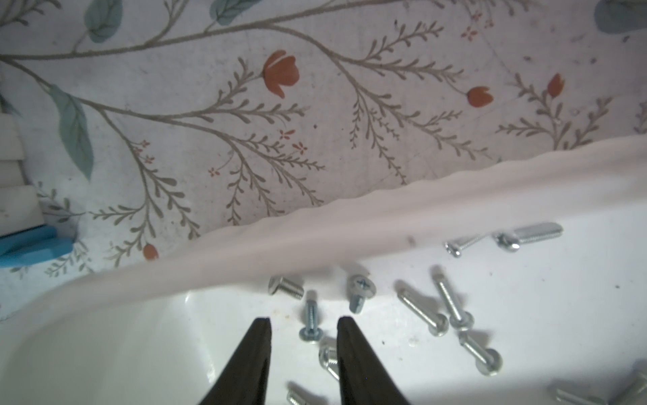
### Determine the left-right offset of the dozen small silver screws at (449, 299) from the fingertips.
62 mm to the right

### how far forward along the gripper's pointing direction is the dozen small silver screws at (449, 299) relative to the finger tips
Approximately 9 mm

